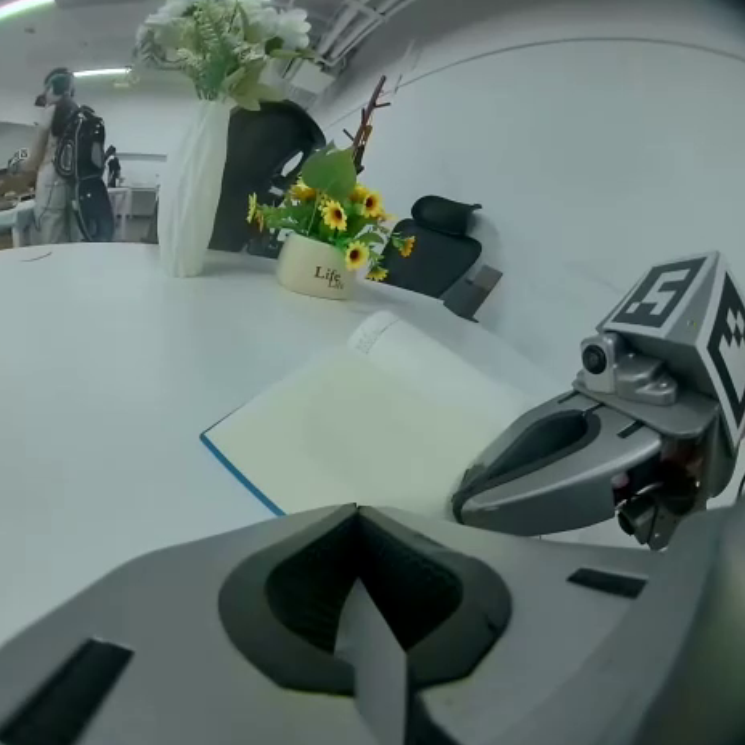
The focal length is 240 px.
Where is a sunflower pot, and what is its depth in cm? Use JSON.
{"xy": [312, 267], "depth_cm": 31.3}
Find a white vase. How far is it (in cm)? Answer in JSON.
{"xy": [193, 174], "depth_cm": 18.4}
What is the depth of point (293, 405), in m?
0.15
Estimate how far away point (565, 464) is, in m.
0.09
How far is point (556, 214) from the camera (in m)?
0.59
